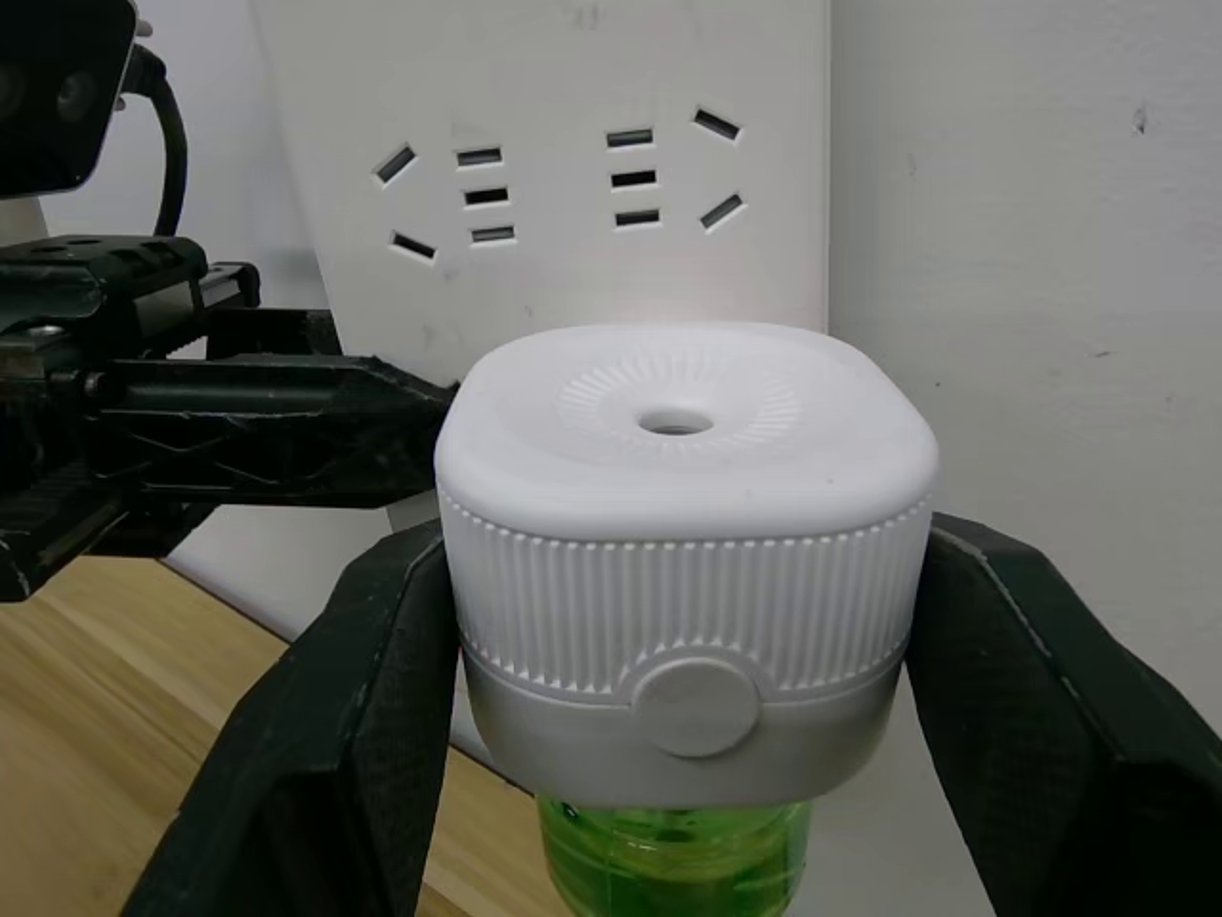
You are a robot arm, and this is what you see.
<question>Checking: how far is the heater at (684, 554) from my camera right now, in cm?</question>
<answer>6.9 centimeters</answer>
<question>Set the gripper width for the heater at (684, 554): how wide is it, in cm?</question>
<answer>5.0 centimeters</answer>
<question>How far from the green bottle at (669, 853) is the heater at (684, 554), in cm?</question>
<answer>4.8 centimeters</answer>
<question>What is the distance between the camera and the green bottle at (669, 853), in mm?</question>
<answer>94 millimeters</answer>
